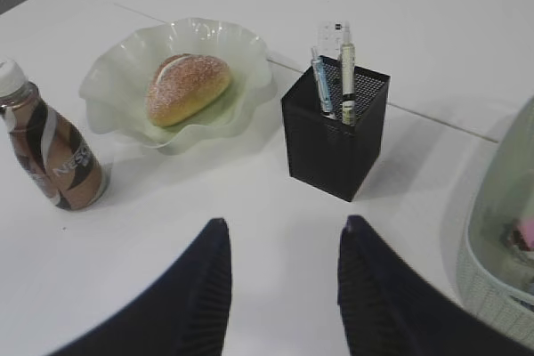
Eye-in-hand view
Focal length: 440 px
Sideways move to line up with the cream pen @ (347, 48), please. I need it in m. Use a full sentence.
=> Taken left-right from the claw, the cream pen @ (347, 48) is located 0.061 meters to the right.
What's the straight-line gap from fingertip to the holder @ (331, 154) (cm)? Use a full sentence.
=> From the fingertips, the distance to the holder @ (331, 154) comes to 27.2 centimeters.
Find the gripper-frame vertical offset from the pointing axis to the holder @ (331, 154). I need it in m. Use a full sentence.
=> For the arm to point straight at the holder @ (331, 154), its up/down shift in the end effector's frame is 0.102 meters down.
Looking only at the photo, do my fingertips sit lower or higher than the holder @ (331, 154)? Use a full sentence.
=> The fingertips are lower in the photo.
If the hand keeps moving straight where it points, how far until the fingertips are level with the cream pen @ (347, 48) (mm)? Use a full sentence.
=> For the fingertips to be even with the cream pen @ (347, 48), the arm must advance 270 millimeters.
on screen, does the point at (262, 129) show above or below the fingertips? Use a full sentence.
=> In the picture, the point at (262, 129) is above the fingertips.
